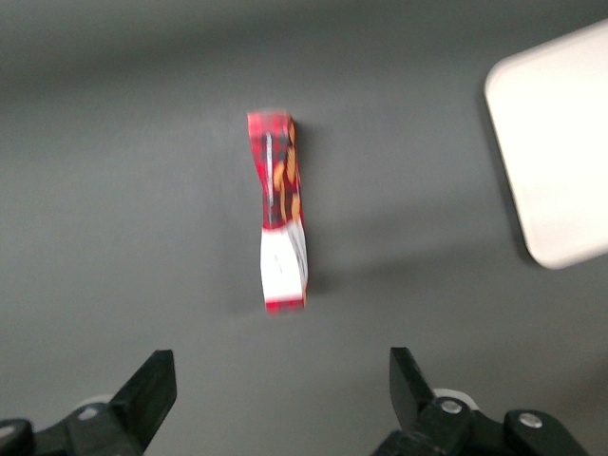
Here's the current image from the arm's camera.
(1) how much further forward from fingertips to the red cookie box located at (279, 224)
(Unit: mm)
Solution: Roughly 221 mm.
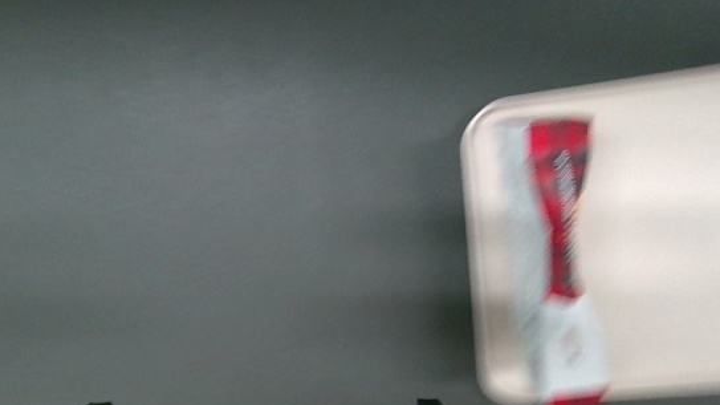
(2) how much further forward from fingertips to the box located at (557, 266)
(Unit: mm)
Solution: Roughly 192 mm.
